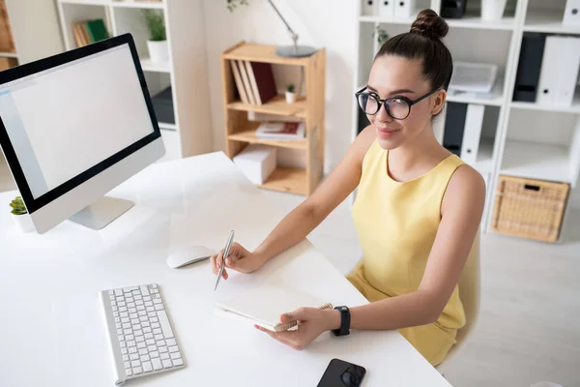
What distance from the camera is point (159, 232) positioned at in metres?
1.62

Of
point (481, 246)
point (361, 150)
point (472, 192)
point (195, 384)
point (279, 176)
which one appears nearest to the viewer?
point (195, 384)

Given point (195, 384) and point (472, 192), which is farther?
point (472, 192)

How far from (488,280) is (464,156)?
2.20 feet

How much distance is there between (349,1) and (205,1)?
2.94 feet

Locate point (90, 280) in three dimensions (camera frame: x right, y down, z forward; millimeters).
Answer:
(-509, 220, 1413)

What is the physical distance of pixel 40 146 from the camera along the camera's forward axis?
1428mm

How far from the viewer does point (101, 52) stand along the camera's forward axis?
1.60 m

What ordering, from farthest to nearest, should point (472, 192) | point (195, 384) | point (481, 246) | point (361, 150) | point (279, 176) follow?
point (279, 176) → point (481, 246) → point (361, 150) → point (472, 192) → point (195, 384)

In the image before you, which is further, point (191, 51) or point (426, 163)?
point (191, 51)

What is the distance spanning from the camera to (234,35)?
337 cm

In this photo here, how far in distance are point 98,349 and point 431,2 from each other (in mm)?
2269

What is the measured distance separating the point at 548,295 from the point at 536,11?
4.60ft

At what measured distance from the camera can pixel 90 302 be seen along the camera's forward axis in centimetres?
133

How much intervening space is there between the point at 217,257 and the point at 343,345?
0.41 metres

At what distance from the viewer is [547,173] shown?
279cm

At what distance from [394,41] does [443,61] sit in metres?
0.13

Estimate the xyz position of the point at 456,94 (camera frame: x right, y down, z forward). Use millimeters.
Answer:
(838, -498, 2785)

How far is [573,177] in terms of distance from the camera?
2.73 metres

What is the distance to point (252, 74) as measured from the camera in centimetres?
311

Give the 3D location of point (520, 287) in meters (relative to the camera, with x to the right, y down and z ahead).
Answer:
(1.06, 0.43, 2.54)

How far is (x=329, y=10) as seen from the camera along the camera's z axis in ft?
10.2

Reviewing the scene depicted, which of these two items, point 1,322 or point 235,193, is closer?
point 1,322
